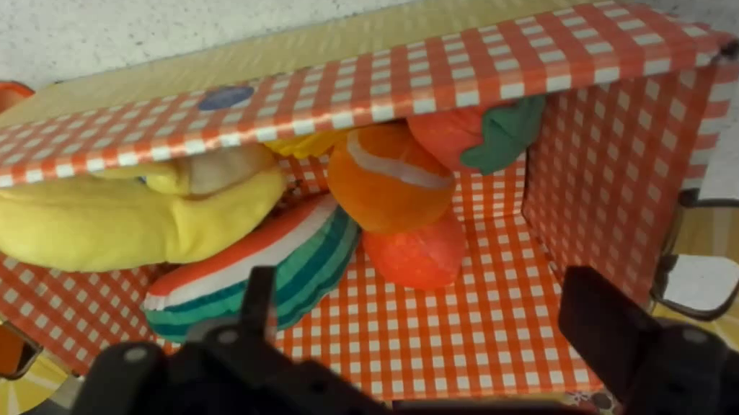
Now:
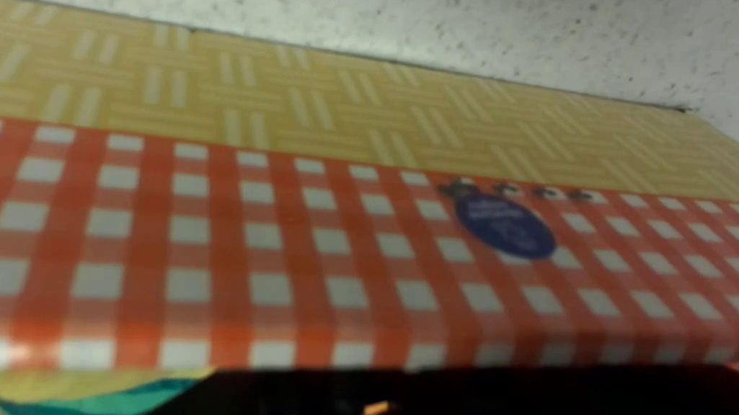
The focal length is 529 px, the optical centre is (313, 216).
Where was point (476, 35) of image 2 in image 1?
[362, 2]
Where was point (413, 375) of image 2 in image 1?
on the gripper
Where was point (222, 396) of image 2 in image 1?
on the gripper
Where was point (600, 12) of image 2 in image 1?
out of view
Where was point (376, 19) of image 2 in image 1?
out of view
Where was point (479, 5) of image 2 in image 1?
out of view
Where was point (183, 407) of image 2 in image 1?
on the gripper
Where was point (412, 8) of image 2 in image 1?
out of view
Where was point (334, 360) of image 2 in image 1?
on the gripper
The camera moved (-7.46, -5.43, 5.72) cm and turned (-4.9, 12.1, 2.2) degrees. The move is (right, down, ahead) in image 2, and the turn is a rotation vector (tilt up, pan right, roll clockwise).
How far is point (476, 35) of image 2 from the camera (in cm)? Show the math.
Same point in image 1: (362, 2)
Lens distortion: small
Without the rotation = (362, 2) rotated by (4.9, -12.1, -2.2) degrees = (240, -54)
Shift in x = 240 - 476 = -236 px
Pixels from centre = 240 - 313 = -73 px
Depth = (focal length · move right - pixels from centre · move ahead) / shift = (529 · (-7.46) - (-73) · 5.72) / (-236) = (-3946.34 - (-417.56)) / (-236) = -3528.78 / (-236) = 15.0 cm
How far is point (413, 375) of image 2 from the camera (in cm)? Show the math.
Same point in image 1: it moves with the camera, so can't triangulate
Depth ≈ 9.4 cm
